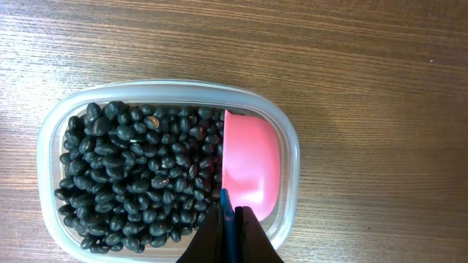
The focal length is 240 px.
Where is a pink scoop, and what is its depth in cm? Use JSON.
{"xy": [251, 150], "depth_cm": 14.0}
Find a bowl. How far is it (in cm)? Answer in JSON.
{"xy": [159, 91], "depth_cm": 14.1}
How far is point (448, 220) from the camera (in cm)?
24.6
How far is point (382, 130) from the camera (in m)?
0.23
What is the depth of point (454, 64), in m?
0.22
